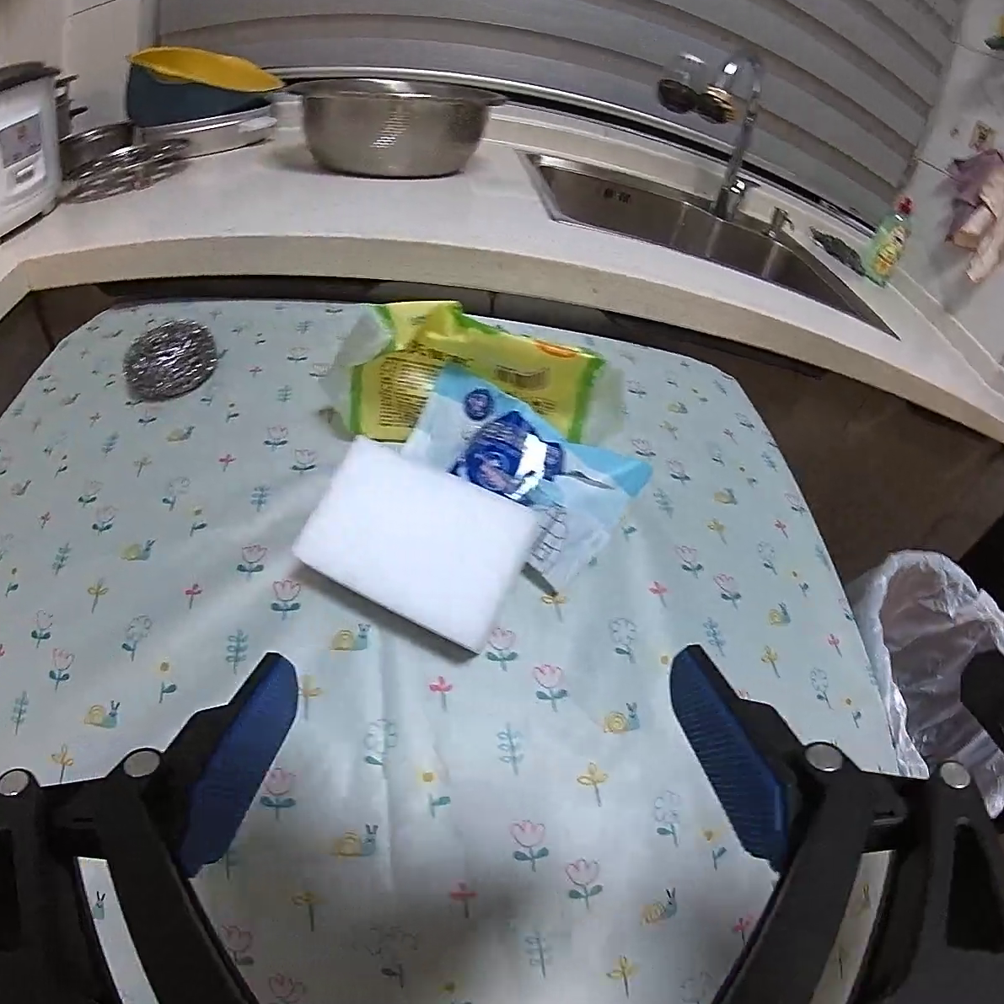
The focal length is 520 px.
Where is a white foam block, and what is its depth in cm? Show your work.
Pixel: (410, 536)
Edges: (326, 493), (510, 584)
Size in the image = √((510 - 326)² + (584 - 493)²) = 205 px
Actual size ≈ 9.8 cm
Distance from the camera = focal length · actual size / size in the image = 520 · 9.8 / 205 = 24.9 cm
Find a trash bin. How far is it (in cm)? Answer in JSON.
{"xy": [920, 613], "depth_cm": 37.0}
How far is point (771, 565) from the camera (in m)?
0.31
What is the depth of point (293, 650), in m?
0.23
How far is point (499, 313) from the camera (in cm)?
46.4
